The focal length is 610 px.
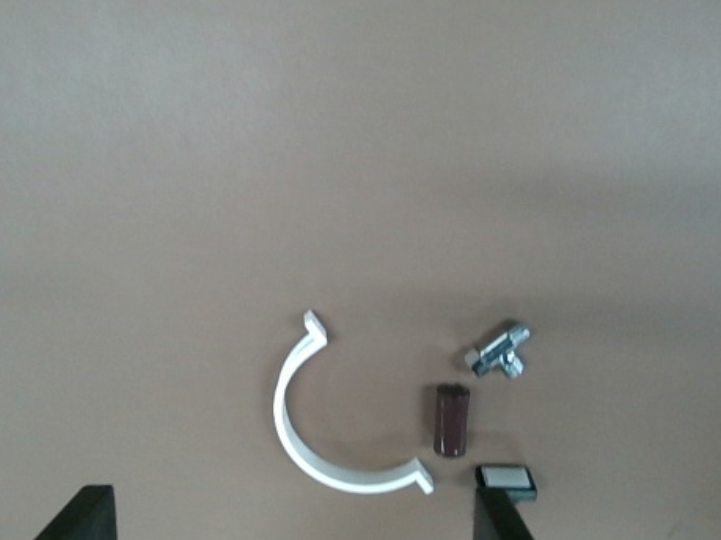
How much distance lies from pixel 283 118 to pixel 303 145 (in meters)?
0.027

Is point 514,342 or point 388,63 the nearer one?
point 388,63

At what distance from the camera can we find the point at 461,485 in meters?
0.578

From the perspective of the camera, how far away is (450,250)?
0.526 meters

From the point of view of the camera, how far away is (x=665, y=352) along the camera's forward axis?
54.9cm

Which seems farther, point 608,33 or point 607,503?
point 607,503

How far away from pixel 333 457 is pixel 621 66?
0.417 m

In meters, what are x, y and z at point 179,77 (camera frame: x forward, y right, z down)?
(0.493, -0.147, -0.156)

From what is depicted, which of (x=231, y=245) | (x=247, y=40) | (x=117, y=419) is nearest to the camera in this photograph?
(x=247, y=40)

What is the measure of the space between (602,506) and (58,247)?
0.558m

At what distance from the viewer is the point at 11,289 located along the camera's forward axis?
20.96 inches

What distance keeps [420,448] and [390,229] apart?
0.685 feet

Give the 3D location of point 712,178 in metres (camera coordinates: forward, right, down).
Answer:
(0.514, 0.289, -0.075)

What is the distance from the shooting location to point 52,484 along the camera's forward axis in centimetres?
57.7

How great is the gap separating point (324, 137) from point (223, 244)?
0.125 meters

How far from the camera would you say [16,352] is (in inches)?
21.50

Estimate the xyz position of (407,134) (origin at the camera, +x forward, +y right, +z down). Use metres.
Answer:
(0.505, 0.038, -0.111)

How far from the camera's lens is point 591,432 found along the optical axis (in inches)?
22.28

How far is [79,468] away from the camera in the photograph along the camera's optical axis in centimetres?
57.3

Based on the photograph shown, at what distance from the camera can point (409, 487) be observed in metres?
0.578

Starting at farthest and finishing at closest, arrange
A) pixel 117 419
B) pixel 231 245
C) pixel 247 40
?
pixel 117 419 → pixel 231 245 → pixel 247 40

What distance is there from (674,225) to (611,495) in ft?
0.853
